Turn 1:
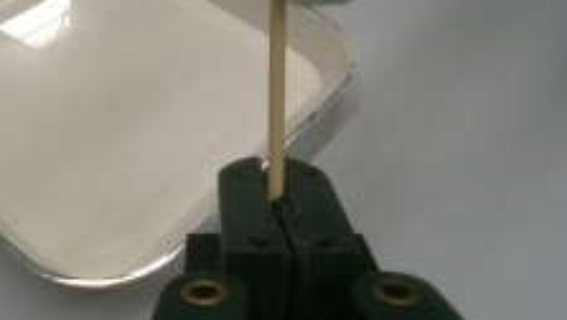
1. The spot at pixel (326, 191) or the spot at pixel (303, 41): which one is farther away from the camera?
the spot at pixel (303, 41)
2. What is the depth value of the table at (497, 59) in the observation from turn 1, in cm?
about 26.5cm
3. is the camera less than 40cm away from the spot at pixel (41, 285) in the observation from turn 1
yes
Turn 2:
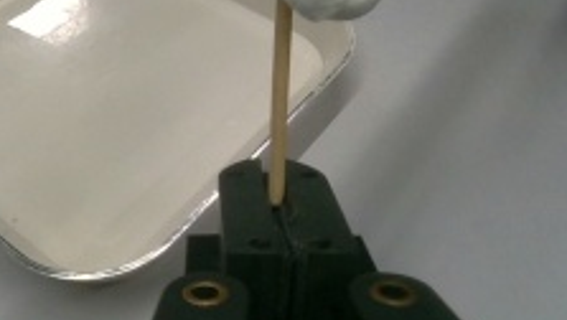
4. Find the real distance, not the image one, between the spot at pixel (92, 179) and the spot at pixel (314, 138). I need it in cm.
about 7.9cm
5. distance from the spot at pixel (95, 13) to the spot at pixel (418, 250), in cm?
about 15.9cm
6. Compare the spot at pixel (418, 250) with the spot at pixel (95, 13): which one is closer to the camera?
the spot at pixel (418, 250)
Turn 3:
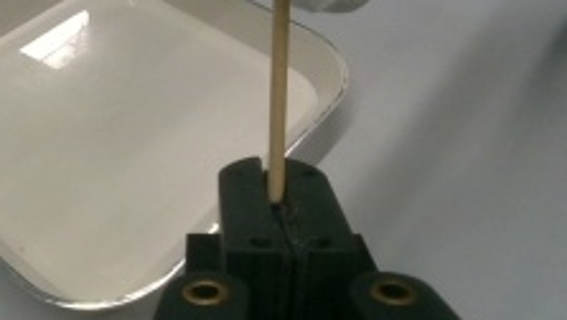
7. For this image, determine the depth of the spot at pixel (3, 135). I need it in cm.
about 19.9cm
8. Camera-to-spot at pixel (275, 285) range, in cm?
about 8.1cm
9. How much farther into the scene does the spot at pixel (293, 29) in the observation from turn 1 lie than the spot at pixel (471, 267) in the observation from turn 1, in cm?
about 4.5cm
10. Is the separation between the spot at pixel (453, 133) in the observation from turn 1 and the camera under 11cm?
no
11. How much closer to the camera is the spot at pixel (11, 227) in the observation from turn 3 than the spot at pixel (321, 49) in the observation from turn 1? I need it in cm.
5.5cm
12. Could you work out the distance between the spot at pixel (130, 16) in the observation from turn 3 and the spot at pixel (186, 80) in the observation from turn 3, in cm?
about 5.0cm
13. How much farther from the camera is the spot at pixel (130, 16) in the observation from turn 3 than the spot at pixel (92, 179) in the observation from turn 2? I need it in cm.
7.5cm
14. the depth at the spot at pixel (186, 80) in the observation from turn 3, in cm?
about 23.1cm
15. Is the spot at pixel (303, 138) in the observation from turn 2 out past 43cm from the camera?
no
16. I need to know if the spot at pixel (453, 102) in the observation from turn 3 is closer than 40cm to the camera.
yes
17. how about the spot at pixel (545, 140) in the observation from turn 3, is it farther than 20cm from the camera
yes
